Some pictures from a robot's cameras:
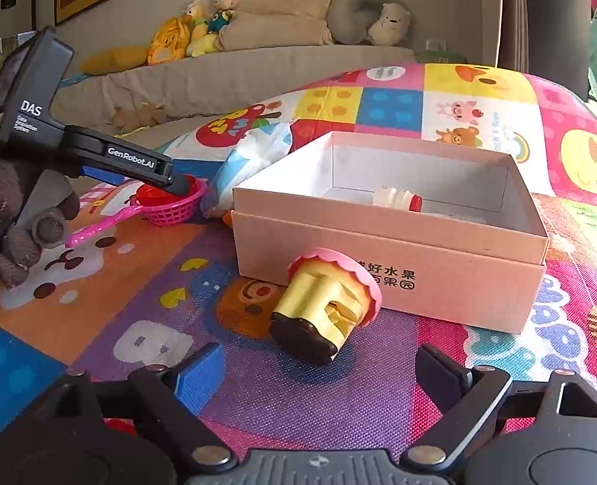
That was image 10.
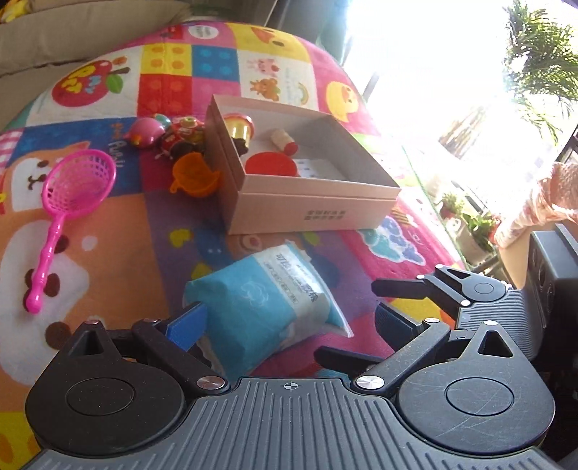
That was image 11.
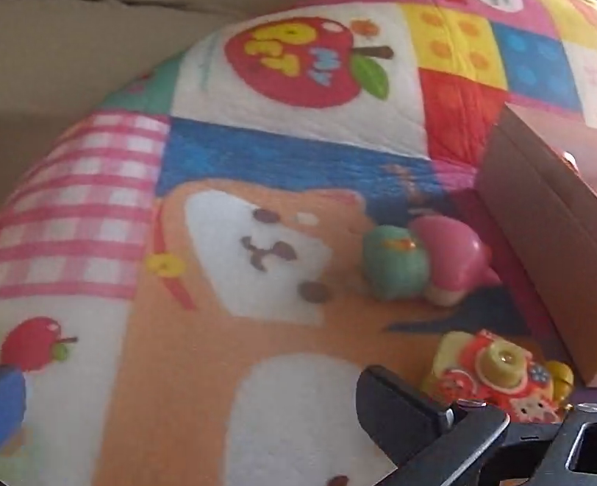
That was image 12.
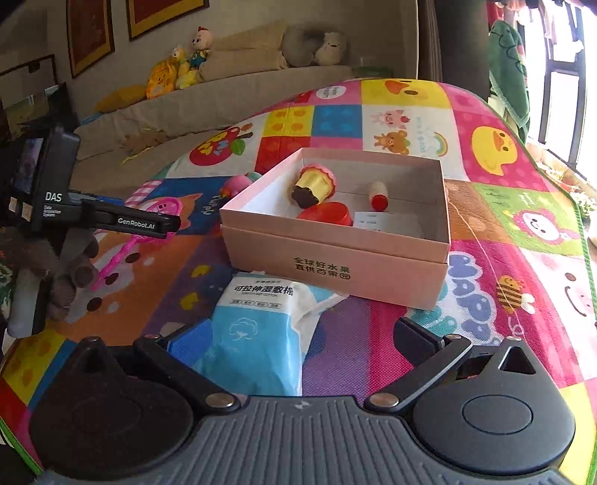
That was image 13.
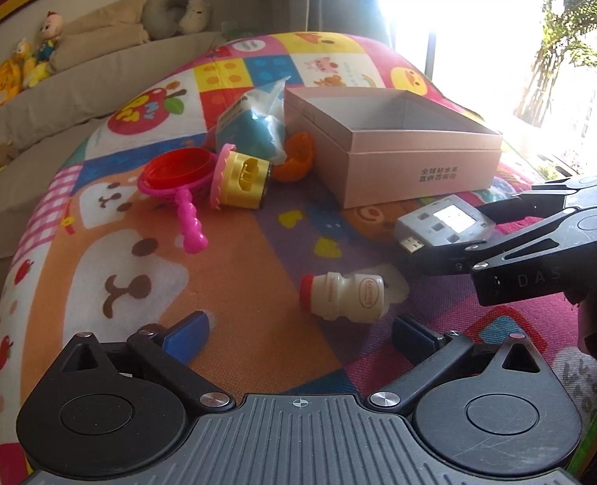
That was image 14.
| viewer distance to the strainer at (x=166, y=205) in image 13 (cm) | 43.2 |
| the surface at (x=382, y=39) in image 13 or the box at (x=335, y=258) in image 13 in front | box at (x=335, y=258) in image 13 |
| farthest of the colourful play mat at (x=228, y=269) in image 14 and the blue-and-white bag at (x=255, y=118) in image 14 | blue-and-white bag |
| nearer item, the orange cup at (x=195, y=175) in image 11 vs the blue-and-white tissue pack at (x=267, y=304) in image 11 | blue-and-white tissue pack |
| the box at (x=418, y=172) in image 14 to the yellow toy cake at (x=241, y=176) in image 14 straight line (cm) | 15.1 |
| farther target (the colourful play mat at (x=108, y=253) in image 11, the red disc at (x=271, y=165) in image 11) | red disc |
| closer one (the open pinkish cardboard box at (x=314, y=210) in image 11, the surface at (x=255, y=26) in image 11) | open pinkish cardboard box at (x=314, y=210) in image 11 |
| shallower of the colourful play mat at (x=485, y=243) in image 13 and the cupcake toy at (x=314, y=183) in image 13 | colourful play mat |
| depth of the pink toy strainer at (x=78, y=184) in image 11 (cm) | 20.9 |
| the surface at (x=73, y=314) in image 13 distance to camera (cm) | 23.3 |
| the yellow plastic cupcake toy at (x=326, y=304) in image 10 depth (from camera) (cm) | 17.2 |
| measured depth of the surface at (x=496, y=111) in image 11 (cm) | 126.6 |
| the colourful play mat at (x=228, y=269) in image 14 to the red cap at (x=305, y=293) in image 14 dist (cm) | 6.4 |
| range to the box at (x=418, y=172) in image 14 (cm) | 23.6 |
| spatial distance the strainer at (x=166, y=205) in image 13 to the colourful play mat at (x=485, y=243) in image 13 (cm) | 47.8 |
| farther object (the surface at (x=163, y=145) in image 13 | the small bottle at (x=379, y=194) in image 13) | surface at (x=163, y=145) in image 13 |
